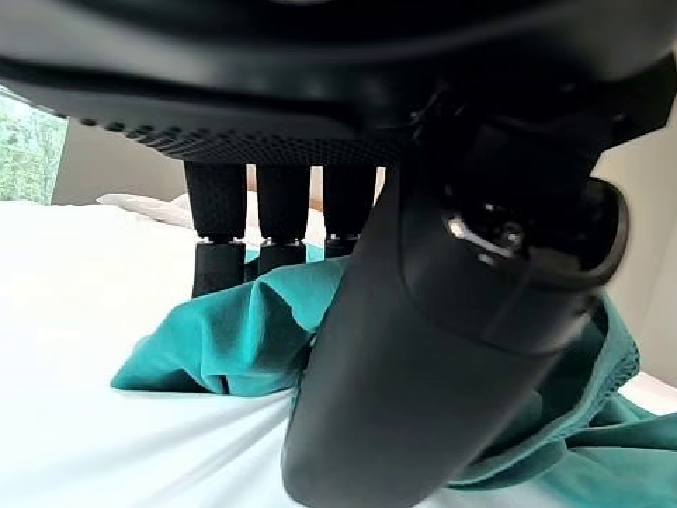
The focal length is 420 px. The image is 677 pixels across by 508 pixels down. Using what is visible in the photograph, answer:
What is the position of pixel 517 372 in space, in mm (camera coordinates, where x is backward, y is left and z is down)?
(-63, -26, 17)

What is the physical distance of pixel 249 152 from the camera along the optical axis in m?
0.087

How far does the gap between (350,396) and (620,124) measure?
0.194 feet

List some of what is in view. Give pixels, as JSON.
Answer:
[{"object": "teal cloth", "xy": [229, 334]}]

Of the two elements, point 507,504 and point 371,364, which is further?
point 507,504

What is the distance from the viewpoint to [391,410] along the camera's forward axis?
2.82 inches

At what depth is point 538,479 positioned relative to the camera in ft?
0.528

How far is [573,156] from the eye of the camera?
61 millimetres

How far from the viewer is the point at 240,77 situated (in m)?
0.054

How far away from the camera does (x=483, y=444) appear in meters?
0.075

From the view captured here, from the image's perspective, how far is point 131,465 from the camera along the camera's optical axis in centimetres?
15.3

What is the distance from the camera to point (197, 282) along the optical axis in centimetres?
13.9

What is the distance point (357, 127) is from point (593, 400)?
0.372 feet

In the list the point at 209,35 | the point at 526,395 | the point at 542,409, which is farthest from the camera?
the point at 542,409

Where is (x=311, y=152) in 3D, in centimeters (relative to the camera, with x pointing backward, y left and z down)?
(-8.5, 0.6, -2.1)

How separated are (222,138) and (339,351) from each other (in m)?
0.044

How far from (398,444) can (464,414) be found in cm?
1.4

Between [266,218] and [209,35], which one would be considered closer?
[209,35]
